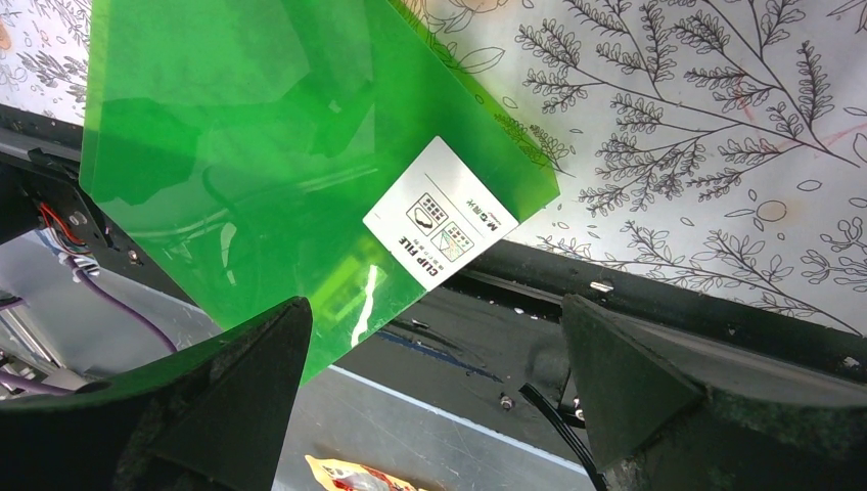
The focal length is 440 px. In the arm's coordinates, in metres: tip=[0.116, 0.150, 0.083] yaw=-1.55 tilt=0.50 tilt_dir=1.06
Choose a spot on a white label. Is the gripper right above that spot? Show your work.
White label: pixel (438, 219)
Spot straight below the gripper: (497, 215)
Gap right in the picture ~ -0.029 m
Gap up in the picture ~ -0.009 m
Picture right, in the arm's axes = (cos(yaw), sin(yaw)) = (cos(-1.55), sin(-1.55)) = (0.021, -1.000)
Picture up, in the arm's axes = (-sin(yaw), cos(yaw)) = (1.000, 0.021)
Move = gap right * picture right + gap up * picture up = -0.029 * (0.021, -1.000) + (-0.009) * (1.000, 0.021) = (-0.010, 0.029) m
Target = tip + move = (0.116, 0.150) + (-0.010, 0.029) = (0.106, 0.179) m
Distance to move = sqrt((-0.010)**2 + 0.029**2) = 0.031 m
Lined up (within 0.02 m)? 0.031 >= 0.02, so no
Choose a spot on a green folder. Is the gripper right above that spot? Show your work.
Green folder: pixel (269, 102)
Spot straight below the gripper: (497, 215)
Gap right in the picture ~ -0.134 m
Gap up in the picture ~ 0.030 m
Picture right, in the arm's axes = (cos(yaw), sin(yaw)) = (cos(-1.55), sin(-1.55)) = (0.021, -1.000)
Picture up, in the arm's axes = (-sin(yaw), cos(yaw)) = (1.000, 0.021)
Move = gap right * picture right + gap up * picture up = -0.134 * (0.021, -1.000) + 0.030 * (1.000, 0.021) = (0.027, 0.135) m
Target = tip + move = (0.116, 0.150) + (0.027, 0.135) = (0.143, 0.285) m
Distance to move = sqrt(0.027**2 + 0.135**2) = 0.138 m
Lined up (within 0.02 m)? 0.138 >= 0.02, so no
